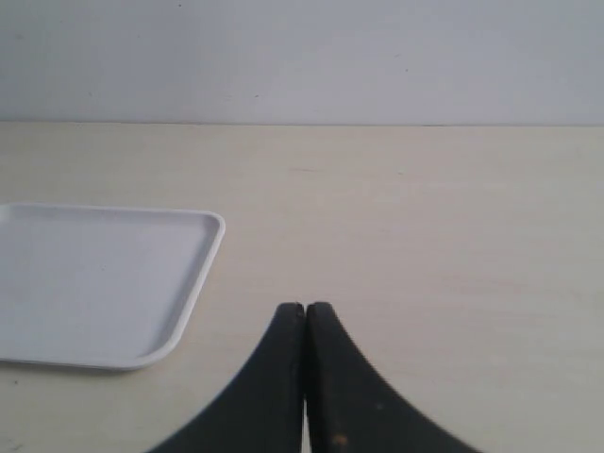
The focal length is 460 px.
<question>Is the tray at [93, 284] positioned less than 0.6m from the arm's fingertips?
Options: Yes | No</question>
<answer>Yes</answer>
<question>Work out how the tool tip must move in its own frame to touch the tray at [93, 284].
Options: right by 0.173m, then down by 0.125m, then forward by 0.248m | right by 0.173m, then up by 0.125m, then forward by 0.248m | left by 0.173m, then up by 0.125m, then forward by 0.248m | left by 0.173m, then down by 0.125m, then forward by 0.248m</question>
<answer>left by 0.173m, then down by 0.125m, then forward by 0.248m</answer>
